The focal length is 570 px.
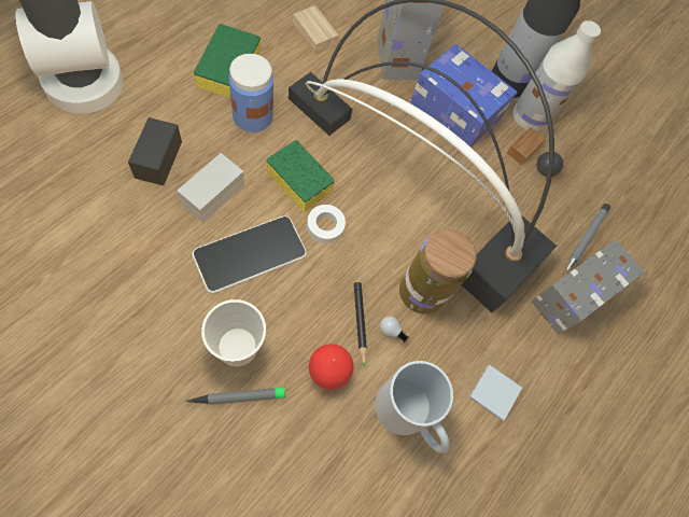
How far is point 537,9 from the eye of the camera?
0.86m

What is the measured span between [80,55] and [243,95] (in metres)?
0.24

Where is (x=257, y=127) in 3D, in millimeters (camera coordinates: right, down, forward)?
(-139, -210, 919)

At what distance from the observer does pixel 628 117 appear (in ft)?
3.43

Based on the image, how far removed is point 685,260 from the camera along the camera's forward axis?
3.086 feet

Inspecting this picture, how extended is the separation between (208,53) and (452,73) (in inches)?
15.87

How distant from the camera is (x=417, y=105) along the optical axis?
3.244 ft

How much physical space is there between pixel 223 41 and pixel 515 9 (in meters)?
0.57

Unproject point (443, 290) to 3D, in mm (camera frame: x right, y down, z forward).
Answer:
(129, 41, 747)

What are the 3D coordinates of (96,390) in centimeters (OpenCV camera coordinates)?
(-32.6, 17.4, 75.2)

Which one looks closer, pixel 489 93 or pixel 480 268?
pixel 480 268

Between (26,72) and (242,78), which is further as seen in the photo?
(26,72)

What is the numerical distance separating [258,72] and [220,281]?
0.31 m

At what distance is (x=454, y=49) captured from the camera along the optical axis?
95.8 cm

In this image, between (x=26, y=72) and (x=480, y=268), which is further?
(x=26, y=72)

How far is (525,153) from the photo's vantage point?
0.96 meters

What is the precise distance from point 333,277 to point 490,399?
28.4 centimetres

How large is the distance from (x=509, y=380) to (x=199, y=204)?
51.2 centimetres

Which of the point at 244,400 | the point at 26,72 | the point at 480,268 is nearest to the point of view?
the point at 244,400

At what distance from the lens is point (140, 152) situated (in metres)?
0.84

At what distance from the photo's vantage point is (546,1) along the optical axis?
0.85 meters

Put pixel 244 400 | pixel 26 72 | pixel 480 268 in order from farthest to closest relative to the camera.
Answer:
pixel 26 72 > pixel 480 268 > pixel 244 400

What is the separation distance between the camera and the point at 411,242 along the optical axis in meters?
0.89
